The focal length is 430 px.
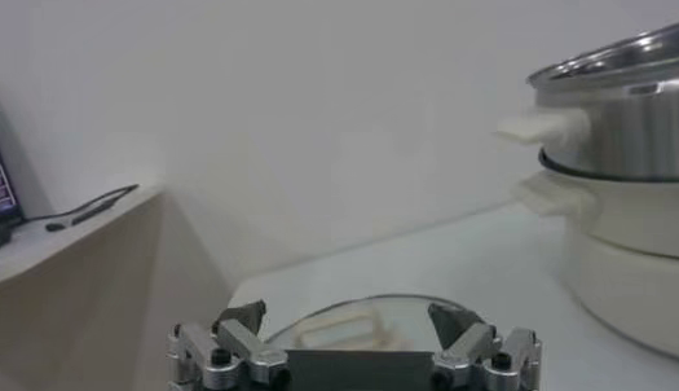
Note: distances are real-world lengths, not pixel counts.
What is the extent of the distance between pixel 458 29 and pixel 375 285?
1.306 feet

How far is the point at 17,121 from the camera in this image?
71.0 cm

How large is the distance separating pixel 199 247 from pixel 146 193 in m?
0.134

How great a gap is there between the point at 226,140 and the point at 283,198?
0.438 feet

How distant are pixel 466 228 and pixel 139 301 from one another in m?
0.596

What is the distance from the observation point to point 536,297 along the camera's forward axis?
447mm

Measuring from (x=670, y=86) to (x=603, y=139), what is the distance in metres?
0.051

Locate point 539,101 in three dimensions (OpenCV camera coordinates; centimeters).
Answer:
(16.0, -7.5, 34.3)

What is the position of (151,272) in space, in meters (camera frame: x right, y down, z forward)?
(-0.340, 0.139, 0.760)

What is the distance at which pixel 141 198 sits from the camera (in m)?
0.652

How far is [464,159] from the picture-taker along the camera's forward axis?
68.9 centimetres

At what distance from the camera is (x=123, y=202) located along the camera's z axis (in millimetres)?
610

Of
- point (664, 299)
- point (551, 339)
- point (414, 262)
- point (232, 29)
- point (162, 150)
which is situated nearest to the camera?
point (664, 299)

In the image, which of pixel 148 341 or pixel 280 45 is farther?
pixel 148 341

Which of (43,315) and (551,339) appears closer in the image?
(551,339)

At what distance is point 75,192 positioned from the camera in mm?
732

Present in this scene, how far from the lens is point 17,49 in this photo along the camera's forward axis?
68.2cm

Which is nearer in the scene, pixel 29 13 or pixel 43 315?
pixel 29 13

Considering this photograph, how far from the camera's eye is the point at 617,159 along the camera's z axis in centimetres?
28.5

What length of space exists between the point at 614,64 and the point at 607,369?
296 millimetres

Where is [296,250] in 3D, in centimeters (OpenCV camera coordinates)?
(-7.5, 9.5, 73.7)

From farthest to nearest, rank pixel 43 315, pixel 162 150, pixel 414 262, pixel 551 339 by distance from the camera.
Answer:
pixel 43 315 > pixel 162 150 > pixel 414 262 > pixel 551 339

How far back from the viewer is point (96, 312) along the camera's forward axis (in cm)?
78.4
